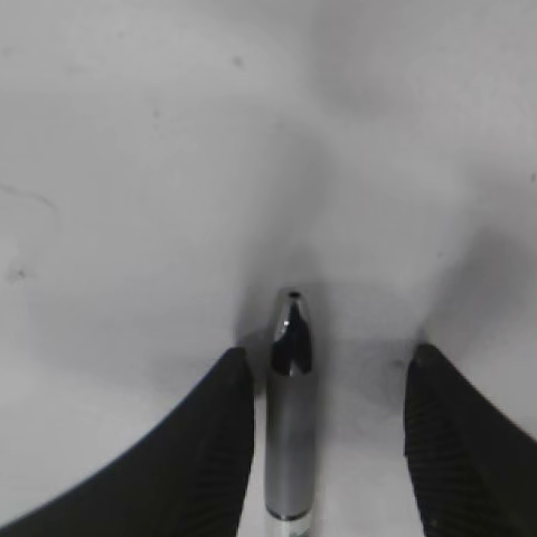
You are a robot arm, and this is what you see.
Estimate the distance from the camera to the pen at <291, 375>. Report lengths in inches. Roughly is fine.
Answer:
4 inches.
